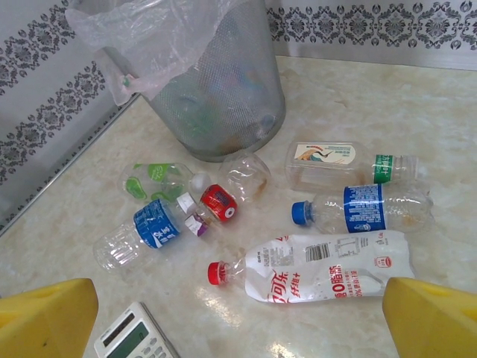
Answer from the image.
<question>If a gradient fades the image to black at its top edge, which of the flat grey calculator seen at (134,335) or the red cap seen at (217,273) would be dimmed more?
Options: the red cap | the flat grey calculator</question>
<answer>the red cap</answer>
<question>When the flat grey calculator seen at (134,335) is spotted before the red cap seen at (217,273) during a straight side-to-side glance across the photo, toward which side, right or left, is the glance moving?
Options: left | right</question>
<answer>right</answer>
<question>In a horizontally flipped, selfie-style version of this photo, is the flat grey calculator seen at (134,335) on the left or right?
Options: right | left</question>
<answer>right</answer>
